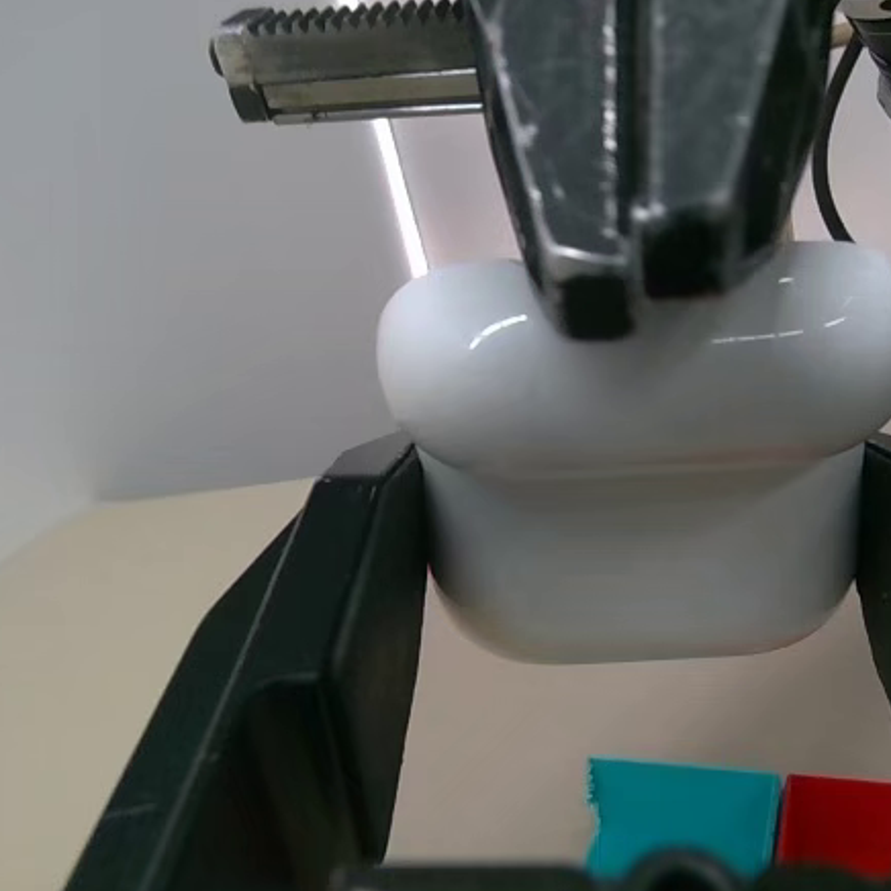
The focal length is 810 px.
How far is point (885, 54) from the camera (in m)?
0.24
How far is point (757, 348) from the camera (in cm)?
6.9
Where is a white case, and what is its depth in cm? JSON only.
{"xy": [650, 464], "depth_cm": 7.6}
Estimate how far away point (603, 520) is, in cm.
8.4
